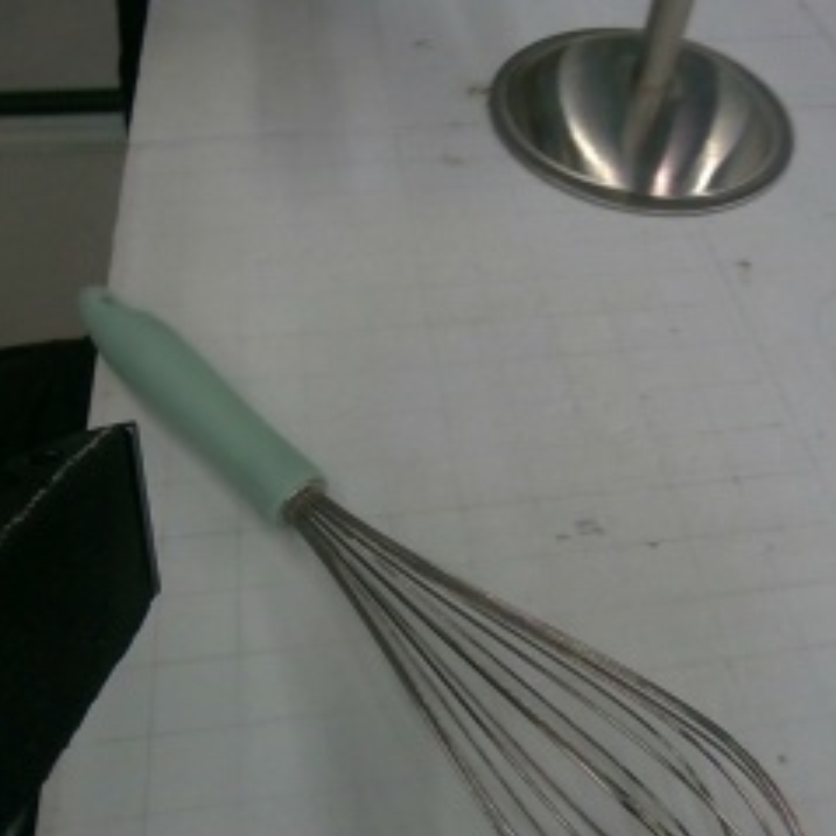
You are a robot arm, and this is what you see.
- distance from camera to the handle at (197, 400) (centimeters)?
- 24.4 cm.
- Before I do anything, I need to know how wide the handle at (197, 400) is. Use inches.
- 0.9 in.
